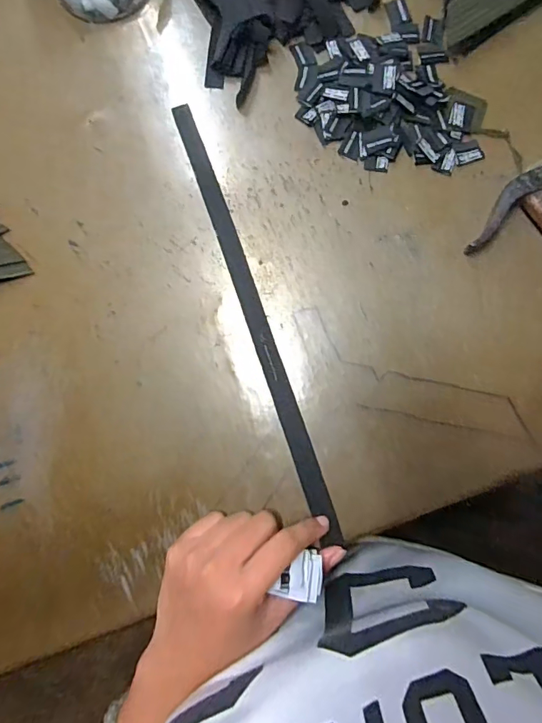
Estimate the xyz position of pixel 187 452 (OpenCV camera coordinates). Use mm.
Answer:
(-63, 65, 371)

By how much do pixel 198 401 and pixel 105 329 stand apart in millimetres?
95

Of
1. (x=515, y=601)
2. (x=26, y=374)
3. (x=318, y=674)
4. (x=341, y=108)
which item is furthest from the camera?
(x=26, y=374)

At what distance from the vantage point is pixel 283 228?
1.189 ft

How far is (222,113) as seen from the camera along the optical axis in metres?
0.37

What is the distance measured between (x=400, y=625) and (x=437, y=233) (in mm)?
265

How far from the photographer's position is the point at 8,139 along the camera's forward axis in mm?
391

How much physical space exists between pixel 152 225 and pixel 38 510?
0.772 ft

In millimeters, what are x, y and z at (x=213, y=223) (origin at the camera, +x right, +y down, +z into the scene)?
(-47, -117, 366)

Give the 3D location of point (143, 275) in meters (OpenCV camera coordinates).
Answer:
(-0.104, -0.074, 0.376)

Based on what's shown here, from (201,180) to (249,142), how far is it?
0.05 meters

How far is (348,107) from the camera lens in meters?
0.34

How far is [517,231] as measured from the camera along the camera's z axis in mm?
344

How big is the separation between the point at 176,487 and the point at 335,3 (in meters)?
0.43

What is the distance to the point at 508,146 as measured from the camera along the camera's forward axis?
346 millimetres

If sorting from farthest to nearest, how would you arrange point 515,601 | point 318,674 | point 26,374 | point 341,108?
1. point 26,374
2. point 341,108
3. point 515,601
4. point 318,674

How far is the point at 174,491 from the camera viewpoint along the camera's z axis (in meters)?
0.37

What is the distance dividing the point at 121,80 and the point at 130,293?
198 mm

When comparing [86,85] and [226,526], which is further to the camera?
[86,85]

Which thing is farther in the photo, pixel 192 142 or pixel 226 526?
pixel 192 142

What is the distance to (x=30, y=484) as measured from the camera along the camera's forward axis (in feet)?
1.25

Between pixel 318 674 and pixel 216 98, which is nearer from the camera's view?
pixel 318 674

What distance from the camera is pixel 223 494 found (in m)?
0.36
